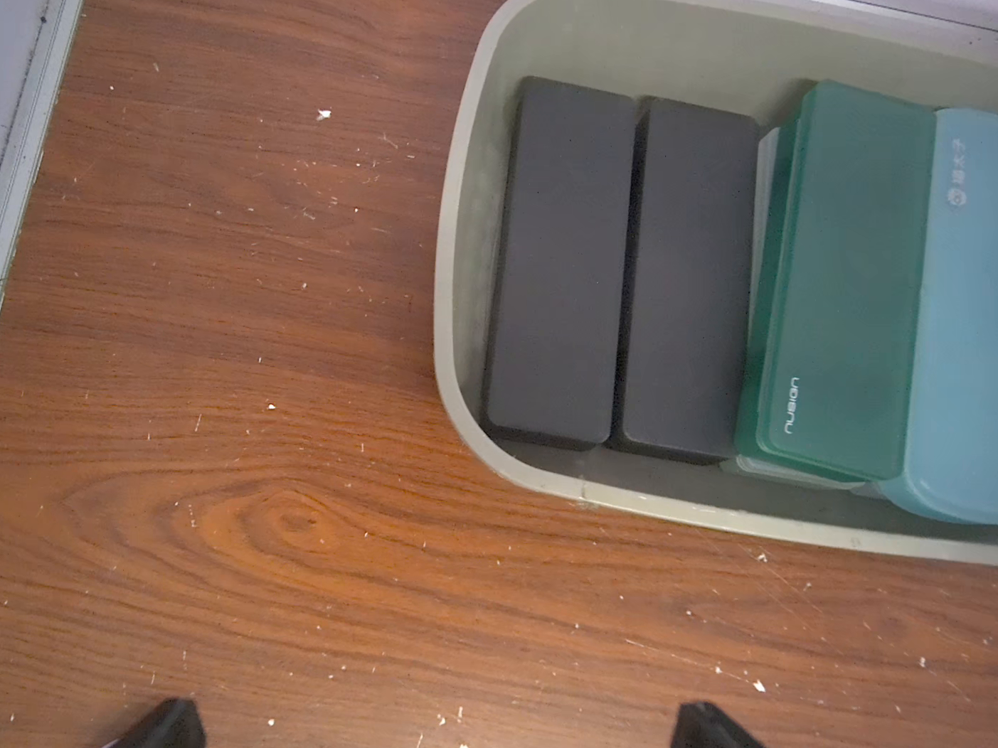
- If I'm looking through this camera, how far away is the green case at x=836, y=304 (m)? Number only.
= 0.25
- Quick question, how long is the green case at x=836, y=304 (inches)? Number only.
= 8
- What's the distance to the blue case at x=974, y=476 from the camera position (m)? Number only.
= 0.24
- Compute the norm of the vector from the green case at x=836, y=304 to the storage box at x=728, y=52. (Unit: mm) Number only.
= 147
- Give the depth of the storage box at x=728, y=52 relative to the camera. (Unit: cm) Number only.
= 27
